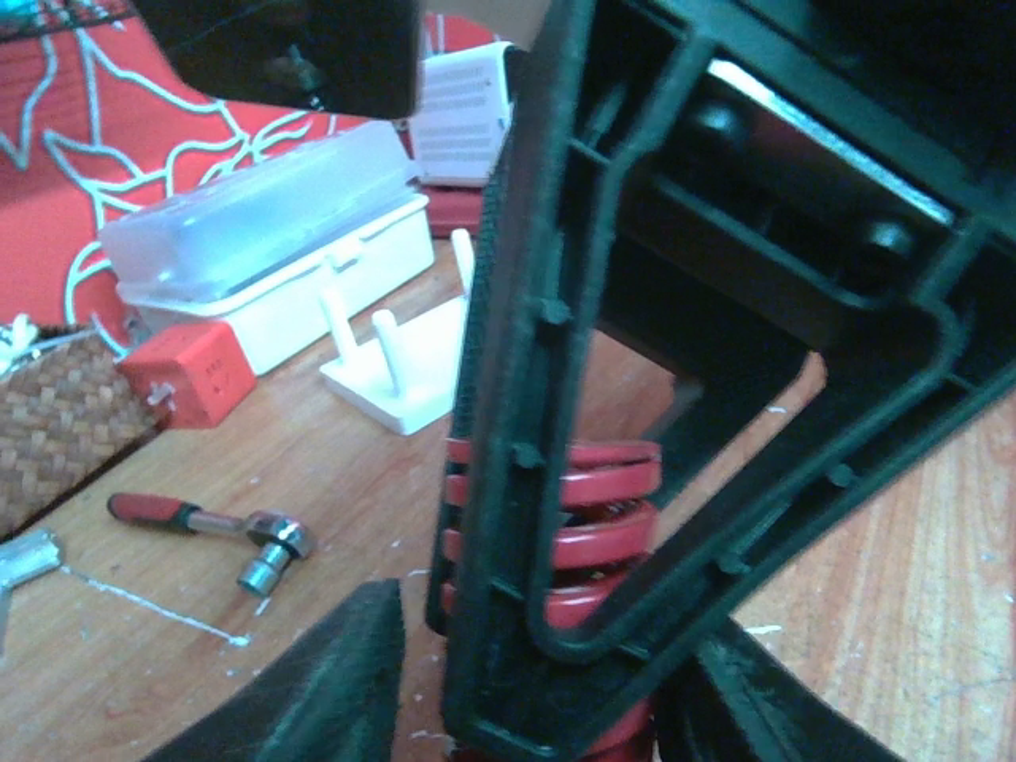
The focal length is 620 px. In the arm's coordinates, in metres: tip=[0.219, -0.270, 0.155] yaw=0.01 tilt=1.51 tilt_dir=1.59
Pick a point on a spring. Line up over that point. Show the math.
Spring: pixel (611, 500)
Spot straight below the gripper: below the image
Gap right in the image ~ 0.016 m
Gap up in the image ~ -0.008 m (measured parallel to the ground, though from here the point appears above the landing spot)
Image right, in the arm's axes = (cos(yaw), sin(yaw)) = (cos(0.01), sin(0.01)) = (1.000, 0.010)
Image up, in the arm's axes = (-sin(yaw), cos(yaw)) = (-0.010, 1.000)
Move = gap right * image right + gap up * image up = 0.016 * (1.000, 0.010) + (-0.008) * (-0.010, 1.000) = (0.016, -0.008) m
Goal = tip + move = (0.219, -0.270) + (0.016, -0.008) = (0.235, -0.278) m
Length of the move = sqrt(0.016**2 + (-0.008)**2) = 0.018 m
Lined up to begin with (within 0.02 m)? 0.018 < 0.02, so yes
